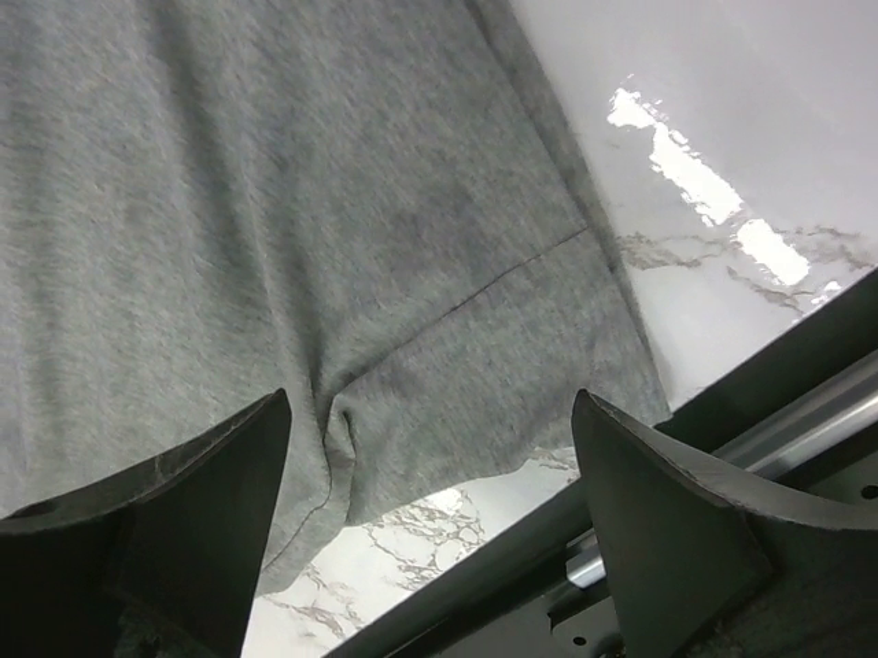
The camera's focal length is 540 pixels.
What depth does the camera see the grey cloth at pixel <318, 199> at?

about 7.7 inches

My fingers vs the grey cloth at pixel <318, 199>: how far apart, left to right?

left: 1.6 inches

